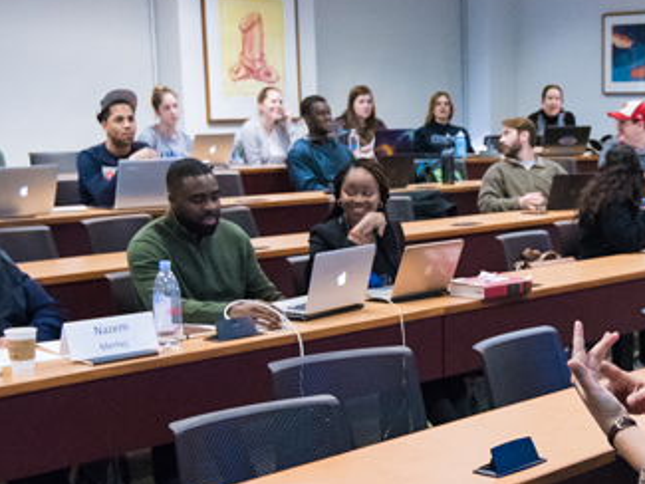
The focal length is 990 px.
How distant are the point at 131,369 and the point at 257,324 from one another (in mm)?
558

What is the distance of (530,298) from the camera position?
12.0 feet

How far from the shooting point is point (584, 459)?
200cm

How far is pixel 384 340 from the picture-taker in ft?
10.6

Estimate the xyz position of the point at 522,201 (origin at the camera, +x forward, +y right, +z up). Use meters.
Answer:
(5.99, 1.20, 0.24)

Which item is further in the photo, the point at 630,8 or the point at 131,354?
the point at 630,8

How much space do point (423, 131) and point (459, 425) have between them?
714 cm

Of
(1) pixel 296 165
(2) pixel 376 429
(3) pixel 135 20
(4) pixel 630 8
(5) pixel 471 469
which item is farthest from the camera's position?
(4) pixel 630 8

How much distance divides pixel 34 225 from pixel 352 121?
13.2 feet

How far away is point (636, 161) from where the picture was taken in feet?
14.9

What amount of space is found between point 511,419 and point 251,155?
5553 mm

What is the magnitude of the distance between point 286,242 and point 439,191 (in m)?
2.21

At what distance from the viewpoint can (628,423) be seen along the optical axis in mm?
1463

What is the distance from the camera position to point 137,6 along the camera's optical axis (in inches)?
365

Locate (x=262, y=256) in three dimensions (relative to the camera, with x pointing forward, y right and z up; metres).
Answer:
(4.55, -0.27, -0.07)

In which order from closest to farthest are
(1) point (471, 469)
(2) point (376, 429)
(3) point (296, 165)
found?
(1) point (471, 469)
(2) point (376, 429)
(3) point (296, 165)

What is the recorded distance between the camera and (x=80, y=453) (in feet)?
8.62

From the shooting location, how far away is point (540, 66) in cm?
1284

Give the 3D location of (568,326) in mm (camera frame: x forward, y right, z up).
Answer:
(3841, 943, -325)

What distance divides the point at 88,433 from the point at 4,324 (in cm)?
78

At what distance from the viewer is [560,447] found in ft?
6.82

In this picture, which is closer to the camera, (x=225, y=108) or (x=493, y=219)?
(x=493, y=219)

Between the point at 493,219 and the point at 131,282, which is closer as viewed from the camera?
the point at 131,282
